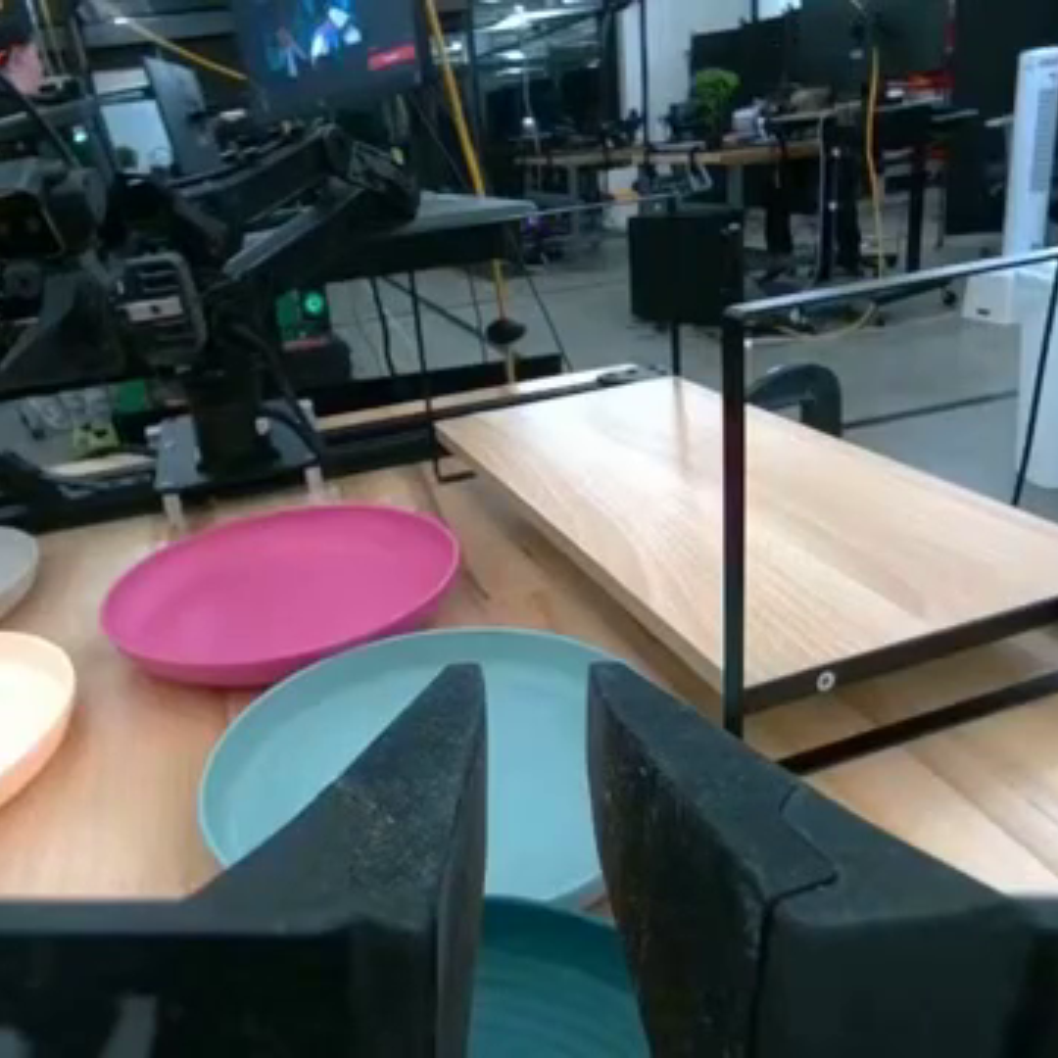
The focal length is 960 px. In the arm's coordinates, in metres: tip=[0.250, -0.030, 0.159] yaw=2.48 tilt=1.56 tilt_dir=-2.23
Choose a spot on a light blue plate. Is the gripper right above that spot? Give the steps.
Light blue plate: at (295, 739)
Going straight down, the gripper lands: below the image
Offset right in the image ≈ -0.106 m
Offset up in the image ≈ 0.268 m
Image right, in the arm's axes = (cos(yaw), sin(yaw)) = (cos(2.48), sin(2.48)) = (-0.789, 0.614)
Image up, in the arm's axes = (-sin(yaw), cos(yaw)) = (-0.614, -0.789)
Move = offset right * image right + offset up * image up = -0.106 * (-0.789, 0.614) + 0.268 * (-0.614, -0.789) = (-0.081, -0.277) m
Goal = tip + move = (0.250, -0.030) + (-0.081, -0.277) = (0.169, -0.307) m
Distance to move = sqrt((-0.081)^2 + (-0.277)^2) = 0.289 m
Lined up (within 0.02 m)? 0.289 >= 0.02, so no
